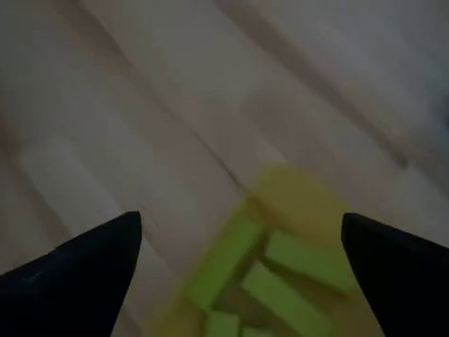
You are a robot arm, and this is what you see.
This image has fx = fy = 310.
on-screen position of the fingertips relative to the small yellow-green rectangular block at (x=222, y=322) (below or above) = above
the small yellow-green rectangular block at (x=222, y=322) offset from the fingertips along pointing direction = 0.080 m
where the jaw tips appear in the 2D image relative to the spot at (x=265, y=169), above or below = below
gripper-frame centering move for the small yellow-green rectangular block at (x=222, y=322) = left 0.005 m, then down 0.134 m
